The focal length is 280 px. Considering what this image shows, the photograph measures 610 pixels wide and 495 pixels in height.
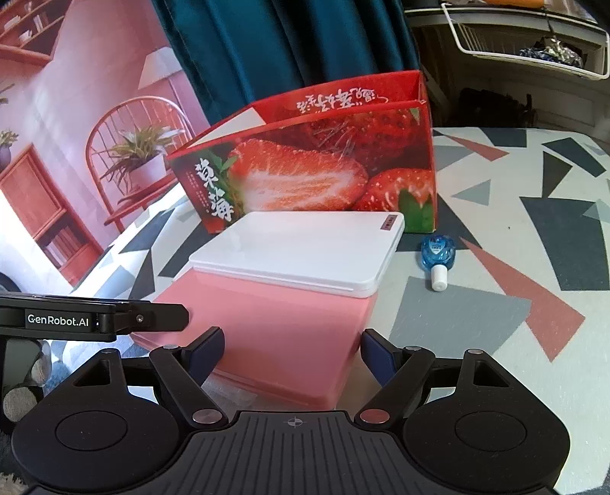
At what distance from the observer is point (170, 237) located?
1.434 ft

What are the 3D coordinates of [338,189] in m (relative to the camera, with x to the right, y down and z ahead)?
(0.043, -0.071, 0.257)

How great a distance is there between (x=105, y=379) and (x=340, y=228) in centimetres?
18.4

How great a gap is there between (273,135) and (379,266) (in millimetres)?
158

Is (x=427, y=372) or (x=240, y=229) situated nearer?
(x=427, y=372)

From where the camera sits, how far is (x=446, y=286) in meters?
0.196

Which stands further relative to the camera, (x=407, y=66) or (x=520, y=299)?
(x=407, y=66)

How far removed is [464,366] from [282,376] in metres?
0.081

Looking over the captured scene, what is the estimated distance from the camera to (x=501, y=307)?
0.168m

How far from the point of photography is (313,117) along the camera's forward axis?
0.214 metres

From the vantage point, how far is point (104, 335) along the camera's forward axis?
120 millimetres

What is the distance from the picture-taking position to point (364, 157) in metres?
0.223

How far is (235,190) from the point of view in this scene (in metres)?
0.310

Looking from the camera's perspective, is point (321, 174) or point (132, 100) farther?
point (132, 100)

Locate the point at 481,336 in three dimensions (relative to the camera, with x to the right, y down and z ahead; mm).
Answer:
(130, 48, 160)

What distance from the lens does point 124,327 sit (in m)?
0.133

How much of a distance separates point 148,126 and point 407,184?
94.8 cm

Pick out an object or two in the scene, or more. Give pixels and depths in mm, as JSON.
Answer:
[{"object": "open red strawberry carton", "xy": [324, 171], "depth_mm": 249}, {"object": "white flat case", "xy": [300, 251], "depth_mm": 198}, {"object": "pink flat box", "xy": [275, 324], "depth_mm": 157}, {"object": "white cap", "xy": [439, 278], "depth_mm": 196}]
